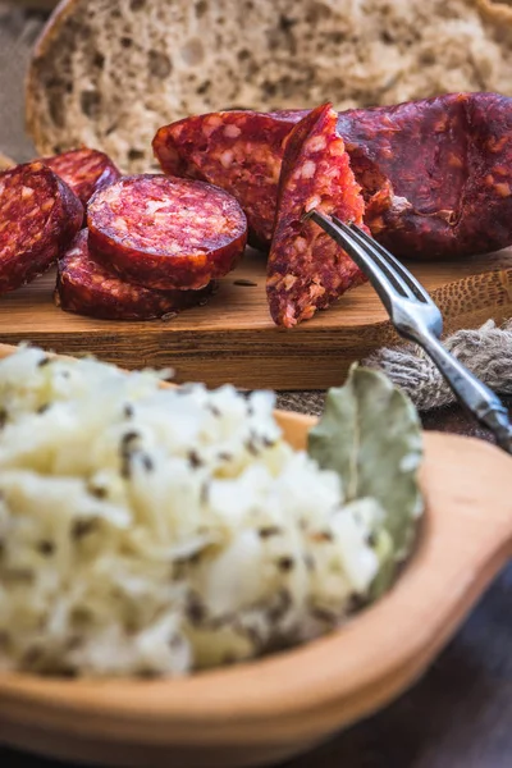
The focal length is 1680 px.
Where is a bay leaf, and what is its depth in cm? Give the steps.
Pixel: (375, 457)
Edges: (355, 365), (388, 585)
Size in the image = √((388 - 355)² + (585 - 365)²) = 222 px
True size ≈ 4.1 cm
Distance = focal length × true size / size in the image = 1680 × 4.1 / 222 = 31.0 cm
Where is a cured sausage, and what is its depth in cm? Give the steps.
Pixel: (302, 240)
Edges: (300, 321), (325, 104)
Size in the image = √((325 - 300)² + (321 - 104)²) = 218 px
True size ≈ 5.6 cm
Distance = focal length × true size / size in the image = 1680 × 5.6 / 218 = 43.2 cm
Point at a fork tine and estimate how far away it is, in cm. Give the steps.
Pixel: (357, 256)
Edges: (314, 209), (393, 297)
Size in the image = √((393 - 314)² + (297 - 209)²) = 118 px
True size ≈ 2.9 cm
Distance = focal length × true size / size in the image = 1680 × 2.9 / 118 = 41.3 cm
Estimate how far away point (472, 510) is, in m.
0.299
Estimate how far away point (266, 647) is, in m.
0.277
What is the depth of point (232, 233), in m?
0.441
